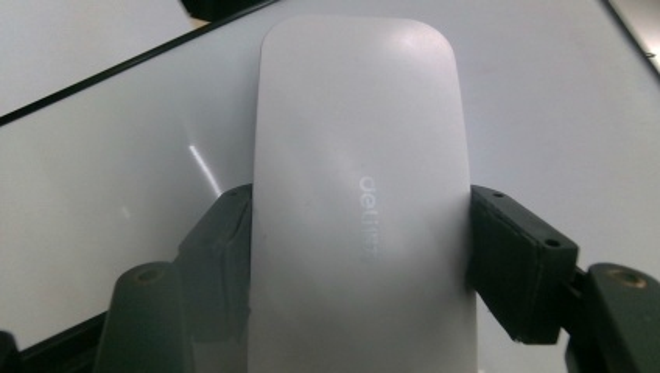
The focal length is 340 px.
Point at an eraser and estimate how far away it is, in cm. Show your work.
Pixel: (358, 193)
Opposite edges: (254, 194), (469, 194)
Size in the image = 469 - 254 = 215 px
Actual size ≈ 5.7 cm
Depth = focal length × actual size / size in the image = 340 × 5.7 / 215 = 9.0 cm
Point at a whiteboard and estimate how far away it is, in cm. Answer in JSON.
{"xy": [115, 156], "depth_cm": 11.3}
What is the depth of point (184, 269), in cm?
6.5
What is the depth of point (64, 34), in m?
0.241
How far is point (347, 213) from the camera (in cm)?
8.7
